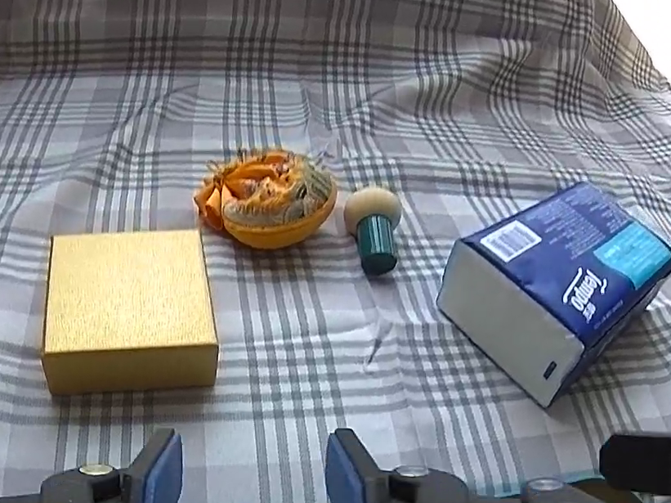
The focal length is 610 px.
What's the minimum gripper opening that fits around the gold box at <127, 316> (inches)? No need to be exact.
Best guess: 3 in.
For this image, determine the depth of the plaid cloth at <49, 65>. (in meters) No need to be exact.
I'd say 0.56 m.
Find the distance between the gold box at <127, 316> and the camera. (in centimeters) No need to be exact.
Roughly 30 cm from the viewpoint.
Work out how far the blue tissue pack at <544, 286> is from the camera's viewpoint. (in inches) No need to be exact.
I'd say 12 in.
